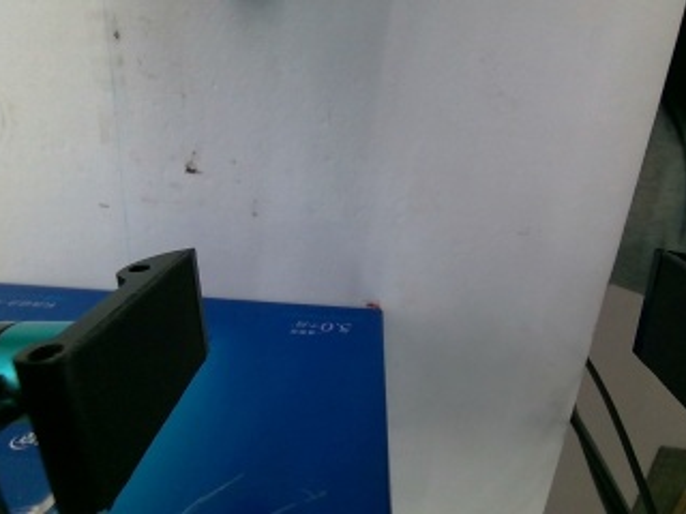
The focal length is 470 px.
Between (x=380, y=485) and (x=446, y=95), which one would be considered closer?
(x=380, y=485)

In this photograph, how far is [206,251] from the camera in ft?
0.951

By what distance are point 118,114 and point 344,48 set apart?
5.09 inches

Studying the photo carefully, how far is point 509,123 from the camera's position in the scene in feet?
0.828

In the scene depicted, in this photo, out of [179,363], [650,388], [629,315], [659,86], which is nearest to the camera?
[179,363]

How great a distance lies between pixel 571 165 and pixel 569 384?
5.93 inches

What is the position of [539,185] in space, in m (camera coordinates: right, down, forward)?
(0.114, -0.042, 0.263)

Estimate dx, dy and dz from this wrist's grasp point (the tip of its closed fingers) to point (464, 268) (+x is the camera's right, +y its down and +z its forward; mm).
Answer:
(57, 0, 171)

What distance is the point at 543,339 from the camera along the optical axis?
0.297m

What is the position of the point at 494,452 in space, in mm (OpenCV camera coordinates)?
(110, 143, 330)

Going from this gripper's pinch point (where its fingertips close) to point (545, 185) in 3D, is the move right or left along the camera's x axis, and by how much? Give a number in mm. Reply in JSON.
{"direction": "right", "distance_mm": 100}

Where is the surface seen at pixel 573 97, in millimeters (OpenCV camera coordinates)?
(127, -88, 245)

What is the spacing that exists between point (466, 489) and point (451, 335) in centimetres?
13.3

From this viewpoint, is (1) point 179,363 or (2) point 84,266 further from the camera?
(2) point 84,266

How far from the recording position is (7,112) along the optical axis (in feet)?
0.885

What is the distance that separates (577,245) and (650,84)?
0.317ft

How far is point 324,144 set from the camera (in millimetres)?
263

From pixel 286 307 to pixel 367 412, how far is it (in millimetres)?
109

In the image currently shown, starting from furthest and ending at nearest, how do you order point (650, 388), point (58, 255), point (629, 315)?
1. point (650, 388)
2. point (629, 315)
3. point (58, 255)

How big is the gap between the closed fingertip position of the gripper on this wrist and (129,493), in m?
0.122

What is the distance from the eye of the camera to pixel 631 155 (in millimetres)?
253

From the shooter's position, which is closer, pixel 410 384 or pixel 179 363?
pixel 179 363

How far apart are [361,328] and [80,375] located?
212 mm

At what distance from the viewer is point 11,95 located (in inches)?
10.48

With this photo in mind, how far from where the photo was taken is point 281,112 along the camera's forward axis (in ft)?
0.851

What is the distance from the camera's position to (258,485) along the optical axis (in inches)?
6.38

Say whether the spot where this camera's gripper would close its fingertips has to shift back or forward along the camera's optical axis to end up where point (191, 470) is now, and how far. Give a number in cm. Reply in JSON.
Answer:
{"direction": "forward", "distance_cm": 5.6}
